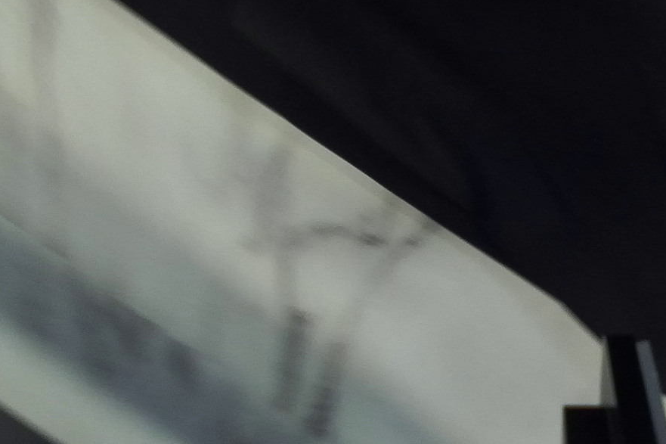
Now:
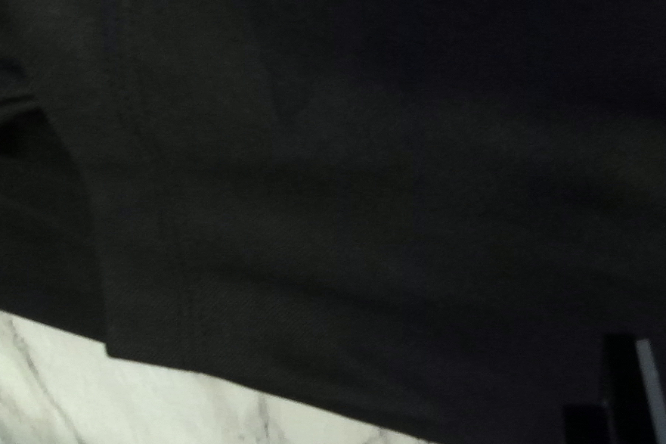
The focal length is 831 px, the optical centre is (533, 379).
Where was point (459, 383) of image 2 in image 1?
[499, 170]
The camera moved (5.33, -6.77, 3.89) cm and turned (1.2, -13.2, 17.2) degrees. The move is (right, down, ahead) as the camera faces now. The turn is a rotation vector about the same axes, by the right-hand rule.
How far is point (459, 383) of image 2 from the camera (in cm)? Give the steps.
Same point in image 1: (499, 170)
Lens distortion: small
Without the rotation = (499, 170) rotated by (-1.2, 13.2, -17.2) degrees = (630, 177)
Disparity in y = 177 - 383 = -206 px
Pixels from centre = 177 - 379 = -202 px
Depth = (focal length * move down - pixels from centre * move ahead) / disparity = (831 * (-6.77) - (-202) * 3.89) / (-206) = (-5625.87 - (-785.78)) / (-206) = -4840.09 / (-206) = 23.5 cm
